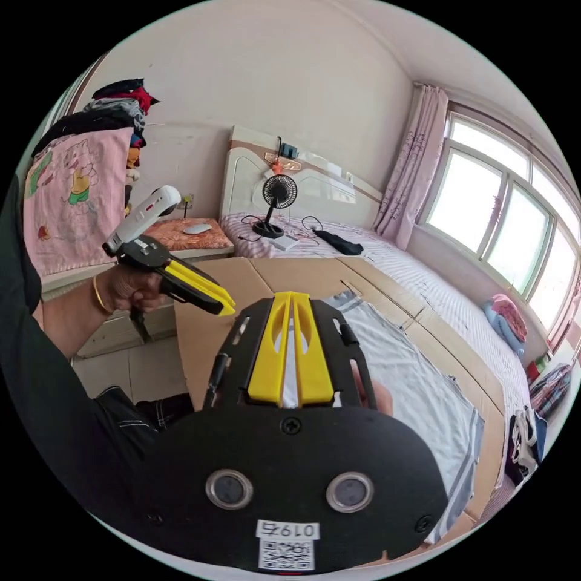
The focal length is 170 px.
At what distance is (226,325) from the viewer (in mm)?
430

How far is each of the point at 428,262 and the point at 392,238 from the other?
74.5 centimetres

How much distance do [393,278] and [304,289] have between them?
0.929 meters

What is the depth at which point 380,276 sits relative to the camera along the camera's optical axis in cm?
106.0

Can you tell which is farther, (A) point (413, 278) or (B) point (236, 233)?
(A) point (413, 278)

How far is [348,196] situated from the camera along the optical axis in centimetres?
194.7

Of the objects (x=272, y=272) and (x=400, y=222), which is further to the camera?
(x=400, y=222)

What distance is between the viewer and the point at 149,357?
93.0 centimetres

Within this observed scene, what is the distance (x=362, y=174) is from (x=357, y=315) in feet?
7.735

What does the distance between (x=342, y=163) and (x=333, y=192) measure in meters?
0.439

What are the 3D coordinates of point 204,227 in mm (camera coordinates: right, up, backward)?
(-580, 453, -998)

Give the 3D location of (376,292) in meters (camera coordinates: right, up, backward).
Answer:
(0.456, 0.013, -0.842)

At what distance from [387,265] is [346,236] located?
1.914 ft

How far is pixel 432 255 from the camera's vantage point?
2141 millimetres

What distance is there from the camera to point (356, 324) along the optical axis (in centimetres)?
54.8

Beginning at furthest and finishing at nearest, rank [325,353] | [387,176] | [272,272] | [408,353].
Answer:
[387,176] → [272,272] → [408,353] → [325,353]

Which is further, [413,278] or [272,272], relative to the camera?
[413,278]

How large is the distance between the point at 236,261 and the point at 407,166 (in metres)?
3.110

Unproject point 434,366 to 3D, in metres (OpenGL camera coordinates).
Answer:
(0.525, -0.262, -0.459)

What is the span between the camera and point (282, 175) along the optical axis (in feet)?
3.084

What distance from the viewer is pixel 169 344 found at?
105.9 cm

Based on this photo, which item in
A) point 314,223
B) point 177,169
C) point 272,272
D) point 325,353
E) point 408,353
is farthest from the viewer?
point 314,223

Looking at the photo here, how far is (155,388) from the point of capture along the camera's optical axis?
31.07 inches
